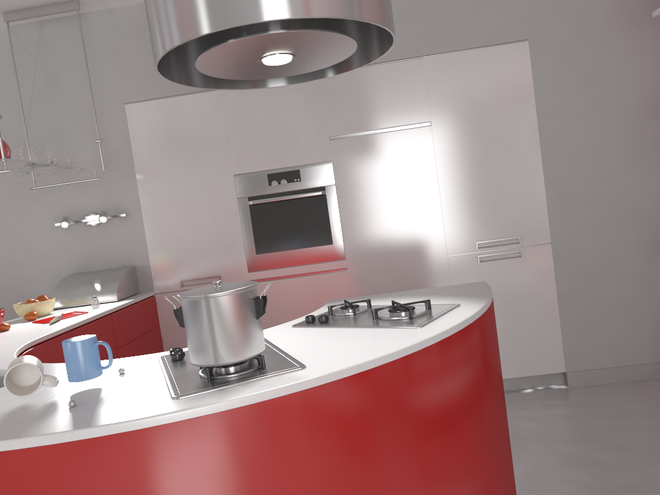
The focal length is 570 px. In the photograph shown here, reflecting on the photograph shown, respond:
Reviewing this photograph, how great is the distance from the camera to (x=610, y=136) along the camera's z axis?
3.26 m

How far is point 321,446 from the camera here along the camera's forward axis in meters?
1.23

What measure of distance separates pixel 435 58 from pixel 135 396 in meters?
2.69

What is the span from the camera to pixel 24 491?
109 centimetres

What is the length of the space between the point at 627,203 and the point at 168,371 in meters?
2.86

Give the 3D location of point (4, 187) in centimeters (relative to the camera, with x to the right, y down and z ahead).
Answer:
(-202, -37, 355)

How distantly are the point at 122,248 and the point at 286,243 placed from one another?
1.02 m

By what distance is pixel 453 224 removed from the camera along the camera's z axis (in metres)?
3.36

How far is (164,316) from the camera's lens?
354 centimetres

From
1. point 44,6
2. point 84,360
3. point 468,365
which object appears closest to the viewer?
point 84,360

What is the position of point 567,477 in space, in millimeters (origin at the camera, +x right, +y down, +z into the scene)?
(984, 952, 2369)

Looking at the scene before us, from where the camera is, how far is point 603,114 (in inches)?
128

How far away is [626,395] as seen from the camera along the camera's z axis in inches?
124

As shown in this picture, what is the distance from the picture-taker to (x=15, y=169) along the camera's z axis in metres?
2.73

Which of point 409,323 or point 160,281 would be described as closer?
point 409,323

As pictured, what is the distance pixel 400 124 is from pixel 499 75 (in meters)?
0.63

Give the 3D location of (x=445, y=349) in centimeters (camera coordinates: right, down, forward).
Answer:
(30, 26, 148)

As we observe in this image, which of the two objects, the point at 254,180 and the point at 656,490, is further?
the point at 254,180

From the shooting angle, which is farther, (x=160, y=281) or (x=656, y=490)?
(x=160, y=281)

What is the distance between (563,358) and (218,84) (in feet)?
8.57

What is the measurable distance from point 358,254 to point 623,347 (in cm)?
164

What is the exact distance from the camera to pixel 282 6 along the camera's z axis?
1232mm

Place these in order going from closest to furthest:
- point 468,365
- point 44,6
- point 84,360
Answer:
point 84,360
point 468,365
point 44,6
